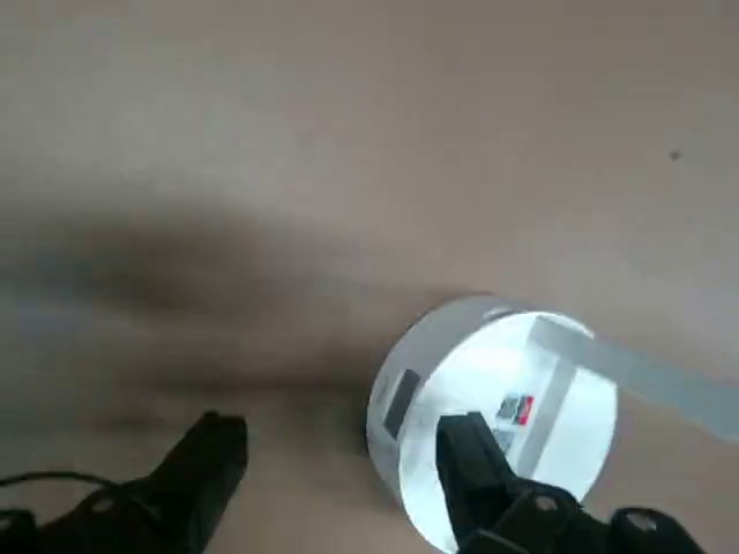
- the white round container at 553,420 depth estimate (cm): 20.5
